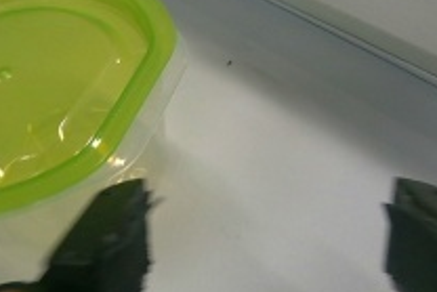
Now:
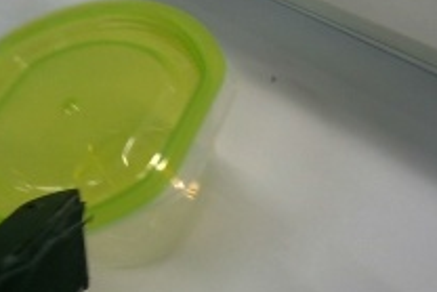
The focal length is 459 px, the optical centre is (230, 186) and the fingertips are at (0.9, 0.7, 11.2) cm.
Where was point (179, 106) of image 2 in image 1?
[123, 78]
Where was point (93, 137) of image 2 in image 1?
[27, 109]
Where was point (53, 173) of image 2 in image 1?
out of view
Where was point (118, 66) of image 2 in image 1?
[58, 34]
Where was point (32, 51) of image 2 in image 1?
out of view
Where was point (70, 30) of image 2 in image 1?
out of view
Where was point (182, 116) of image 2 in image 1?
[126, 89]
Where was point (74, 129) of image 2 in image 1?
[5, 98]
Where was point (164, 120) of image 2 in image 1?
[106, 93]
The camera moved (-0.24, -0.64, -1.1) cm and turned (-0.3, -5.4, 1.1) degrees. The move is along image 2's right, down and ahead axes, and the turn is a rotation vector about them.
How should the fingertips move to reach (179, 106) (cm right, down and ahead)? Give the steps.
Match in image 1: (123, 78)
Lens distortion: small
Corrected for the turn = (123, 78) rotated by (0.3, 5.4, -1.1) degrees = (166, 79)
Disparity in y = 79 - 106 = -27 px
Pixels from centre = 79 - 186 = -107 px
Depth = (focal length * move down - pixels from centre * move ahead) / disparity = (459 * (-0.64) - (-107) * (-1.1)) / (-27) = (-293.76 - 117.7) / (-27) = -411.46 / (-27) = 15.2 cm
Right of the camera = (x - centre x) * depth / focal length = (179 - 230) * 15.2 / 459 = -1.7 cm
Down from the camera = (y - centre y) * depth / focal length = (106 - 186) * 15.2 / 459 = -2.6 cm
From the fingertips = (right, down, depth) - fingertips = (-1.7, -2.6, 15.2) - (0.9, 0.7, 11.2) = (-2.6, -3.3, 4.0) cm
Would the fingertips close on that exact spot? no
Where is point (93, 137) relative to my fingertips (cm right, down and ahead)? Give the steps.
Match in image 1: (27, 109)
Lens distortion: small
Corrected for the turn = (27, 109) rotated by (0.3, 5.4, -1.1) degrees = (75, 113)
Disparity in y = 113 - 137 = -24 px
Pixels from centre = 113 - 186 = -73 px
Depth = (focal length * move down - pixels from centre * move ahead) / disparity = (459 * (-0.64) - (-73) * (-1.1)) / (-24) = (-293.76 - 80.3) / (-24) = -374.06 / (-24) = 15.6 cm
Right of the camera = (x - centre x) * depth / focal length = (93 - 230) * 15.6 / 459 = -4.7 cm
Down from the camera = (y - centre y) * depth / focal length = (137 - 186) * 15.6 / 459 = -1.7 cm
From the fingertips = (right, down, depth) - fingertips = (-4.7, -1.7, 15.6) - (0.9, 0.7, 11.2) = (-5.6, -2.4, 4.4) cm
Would the fingertips close on that exact spot? no
